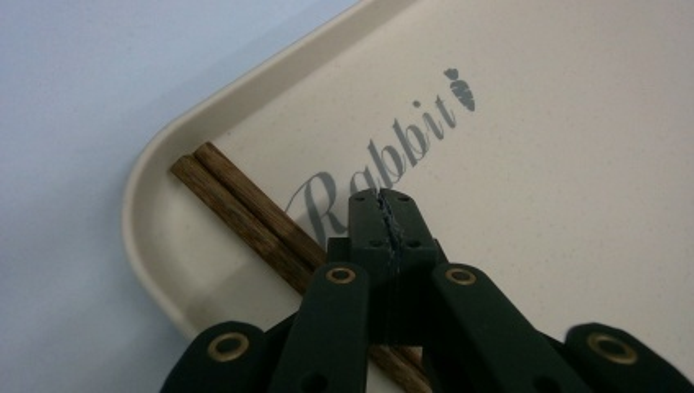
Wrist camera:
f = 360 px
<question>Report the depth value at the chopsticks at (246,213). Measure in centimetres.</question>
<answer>It's roughly 11cm from the lens.</answer>
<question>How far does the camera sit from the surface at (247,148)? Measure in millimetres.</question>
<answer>I'd say 122mm.</answer>
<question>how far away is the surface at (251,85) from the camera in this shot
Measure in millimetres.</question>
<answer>121mm from the camera.</answer>
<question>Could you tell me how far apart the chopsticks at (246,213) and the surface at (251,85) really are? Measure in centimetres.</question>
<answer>Around 4cm.</answer>
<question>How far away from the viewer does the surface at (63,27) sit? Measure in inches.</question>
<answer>About 5in.</answer>
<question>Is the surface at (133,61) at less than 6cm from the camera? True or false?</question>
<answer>False</answer>
